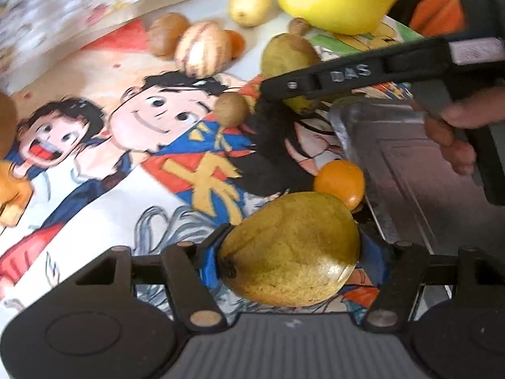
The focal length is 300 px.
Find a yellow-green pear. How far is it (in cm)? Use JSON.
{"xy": [292, 250], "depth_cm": 11.0}
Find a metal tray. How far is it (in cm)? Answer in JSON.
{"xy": [414, 177], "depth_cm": 23.8}
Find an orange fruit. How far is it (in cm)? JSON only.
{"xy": [341, 183], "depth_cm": 18.4}
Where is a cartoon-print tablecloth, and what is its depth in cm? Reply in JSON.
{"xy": [101, 185], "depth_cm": 16.1}
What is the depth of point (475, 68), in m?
0.140
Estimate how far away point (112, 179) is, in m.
0.167
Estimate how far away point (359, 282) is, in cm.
16.2
